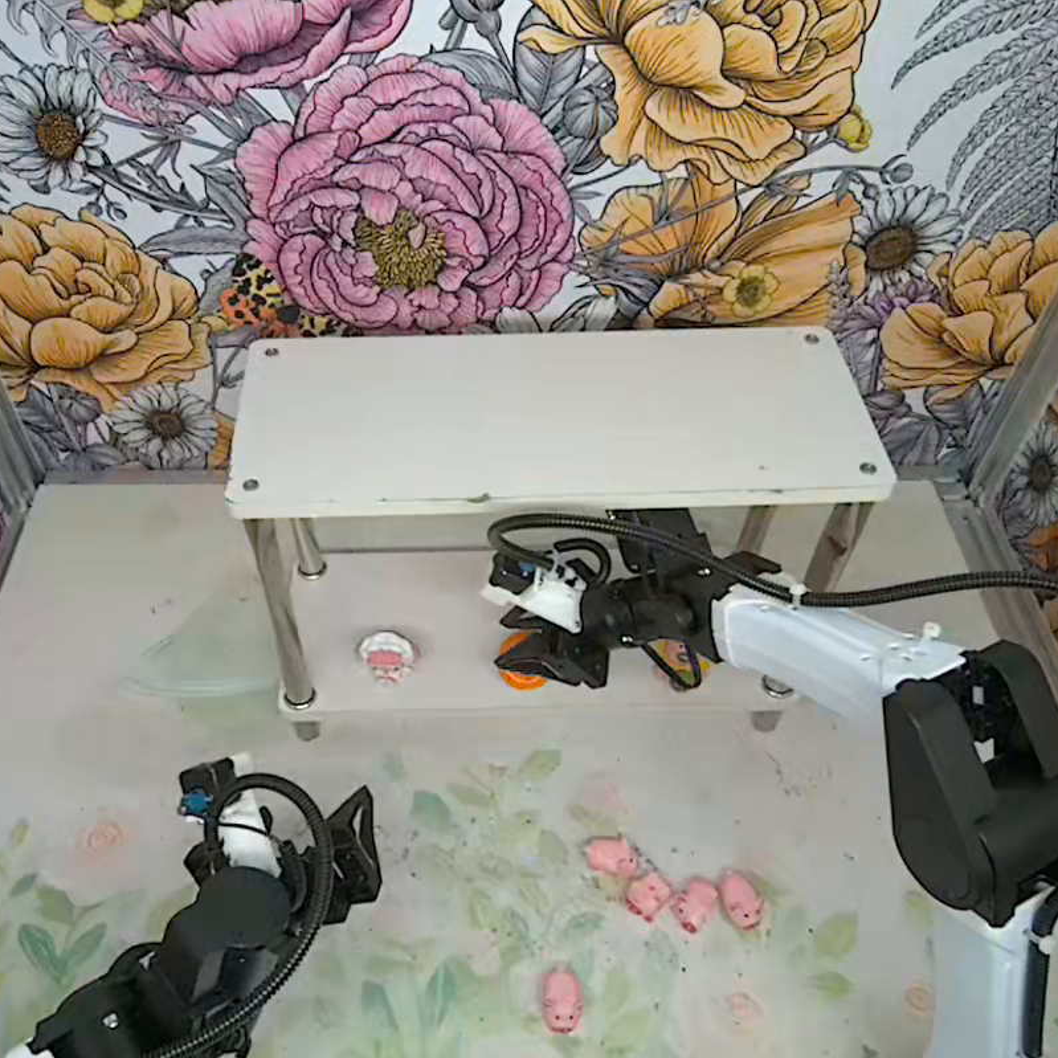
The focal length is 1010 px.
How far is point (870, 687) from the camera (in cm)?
59.5
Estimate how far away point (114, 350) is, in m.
1.123
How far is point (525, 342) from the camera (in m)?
1.113
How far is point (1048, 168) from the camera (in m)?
0.986
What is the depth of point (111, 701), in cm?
102.1
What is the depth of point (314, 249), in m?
1.030
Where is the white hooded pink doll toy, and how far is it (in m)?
(387, 656), 0.922 m
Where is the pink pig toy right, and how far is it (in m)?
(735, 893), 0.883 m
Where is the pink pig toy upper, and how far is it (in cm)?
(613, 856), 90.0 cm
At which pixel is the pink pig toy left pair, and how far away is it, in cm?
(645, 895), 87.4 cm
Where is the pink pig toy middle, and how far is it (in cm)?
(694, 903), 87.0 cm
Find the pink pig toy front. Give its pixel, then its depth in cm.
(562, 997), 82.6 cm
